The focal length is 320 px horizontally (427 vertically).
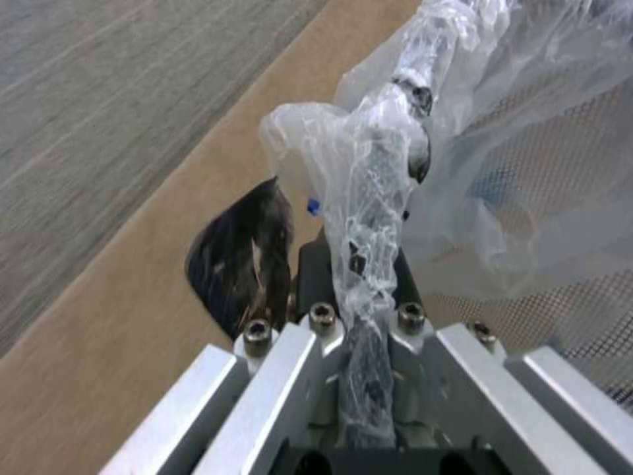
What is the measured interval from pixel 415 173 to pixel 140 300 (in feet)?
1.315

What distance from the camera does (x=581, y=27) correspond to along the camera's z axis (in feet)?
0.476

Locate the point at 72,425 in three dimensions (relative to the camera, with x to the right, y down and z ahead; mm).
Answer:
(-264, 151, 339)

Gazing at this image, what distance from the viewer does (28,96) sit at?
482 mm

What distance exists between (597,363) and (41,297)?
0.536 m

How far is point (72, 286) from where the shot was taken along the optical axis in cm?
39.2

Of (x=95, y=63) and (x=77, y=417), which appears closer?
(x=77, y=417)

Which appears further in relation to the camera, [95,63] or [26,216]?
[95,63]

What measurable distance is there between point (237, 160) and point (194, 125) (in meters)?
0.092

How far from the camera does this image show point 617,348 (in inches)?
7.13

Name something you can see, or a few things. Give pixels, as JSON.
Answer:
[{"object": "liner", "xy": [375, 198]}]

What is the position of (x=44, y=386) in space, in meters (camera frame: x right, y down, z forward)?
(-0.299, 0.122, 0.345)

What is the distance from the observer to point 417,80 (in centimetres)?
11.7

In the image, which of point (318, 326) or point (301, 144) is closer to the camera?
point (318, 326)

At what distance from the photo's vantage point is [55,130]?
1.550 ft

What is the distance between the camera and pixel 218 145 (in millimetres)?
538

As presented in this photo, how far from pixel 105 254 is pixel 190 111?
23.8 cm

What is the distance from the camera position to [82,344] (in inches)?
14.58
